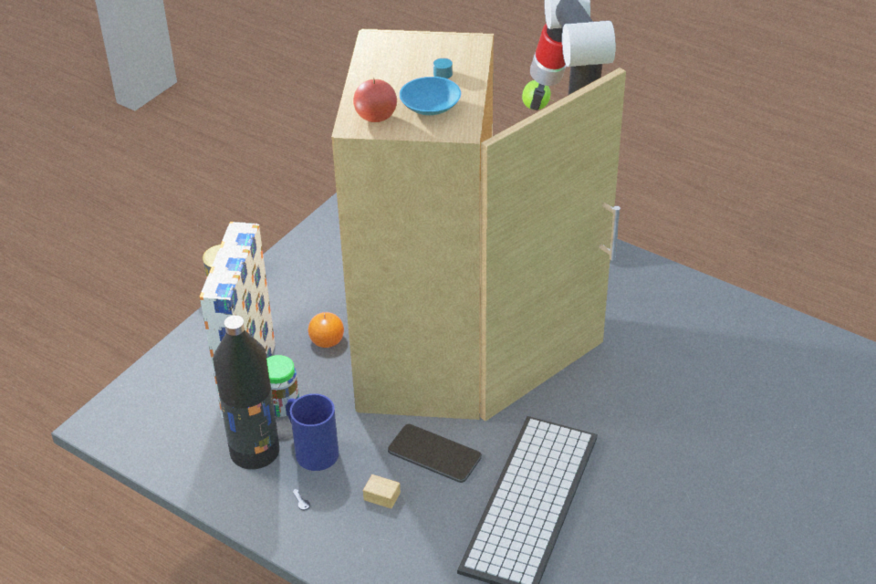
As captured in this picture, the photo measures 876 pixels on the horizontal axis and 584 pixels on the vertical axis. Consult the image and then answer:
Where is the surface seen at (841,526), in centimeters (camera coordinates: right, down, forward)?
(66.8, 38.7, 228.3)

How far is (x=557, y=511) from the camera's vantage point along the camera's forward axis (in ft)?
7.533

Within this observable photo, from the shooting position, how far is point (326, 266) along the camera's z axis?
2.794 m

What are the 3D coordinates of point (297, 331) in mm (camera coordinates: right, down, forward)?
(-269, 76, 2655)

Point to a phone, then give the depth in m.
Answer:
[434, 453], 2.408 m

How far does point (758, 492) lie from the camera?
2.340m

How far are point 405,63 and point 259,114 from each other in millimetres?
2365

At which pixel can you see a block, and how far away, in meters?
(381, 491), 2.321 meters

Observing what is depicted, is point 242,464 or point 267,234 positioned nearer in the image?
point 242,464

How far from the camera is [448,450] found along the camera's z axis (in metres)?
2.412

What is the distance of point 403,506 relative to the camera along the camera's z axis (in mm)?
2331

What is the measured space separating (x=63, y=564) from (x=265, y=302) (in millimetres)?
1062

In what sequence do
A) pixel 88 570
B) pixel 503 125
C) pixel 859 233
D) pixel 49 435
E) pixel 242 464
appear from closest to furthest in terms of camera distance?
pixel 242 464, pixel 88 570, pixel 49 435, pixel 859 233, pixel 503 125

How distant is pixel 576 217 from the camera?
2329mm

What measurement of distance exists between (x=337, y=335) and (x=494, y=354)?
35.8 centimetres

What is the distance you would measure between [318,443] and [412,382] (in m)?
0.203

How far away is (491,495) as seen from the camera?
2.331 meters

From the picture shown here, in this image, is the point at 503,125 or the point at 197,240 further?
the point at 503,125

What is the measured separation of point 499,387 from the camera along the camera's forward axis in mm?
2441
